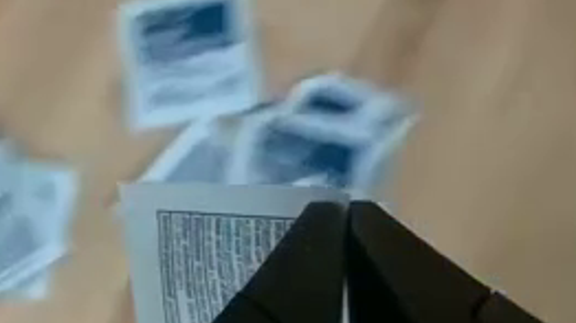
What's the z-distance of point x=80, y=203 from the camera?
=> ~0.27 m
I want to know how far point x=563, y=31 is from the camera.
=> ~0.26 m
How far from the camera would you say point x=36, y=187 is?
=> ~0.27 m
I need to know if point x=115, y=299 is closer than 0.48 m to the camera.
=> yes
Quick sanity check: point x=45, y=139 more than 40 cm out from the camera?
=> no
